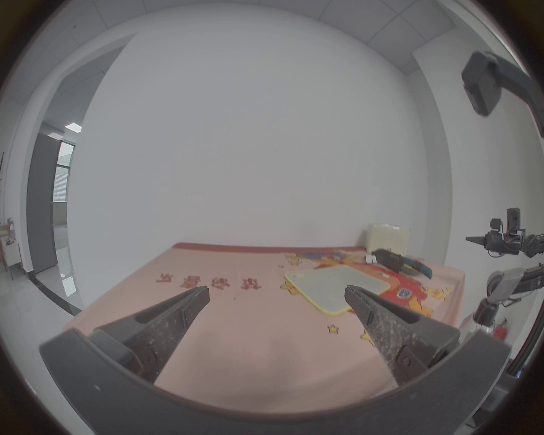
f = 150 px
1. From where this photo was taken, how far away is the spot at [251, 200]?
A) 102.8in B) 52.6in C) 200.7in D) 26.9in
D) 26.9in
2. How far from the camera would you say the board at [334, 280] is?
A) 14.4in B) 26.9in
A) 14.4in
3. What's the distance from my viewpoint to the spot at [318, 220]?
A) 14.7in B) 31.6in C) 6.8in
B) 31.6in
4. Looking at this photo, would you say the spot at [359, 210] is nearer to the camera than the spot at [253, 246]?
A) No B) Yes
A) No
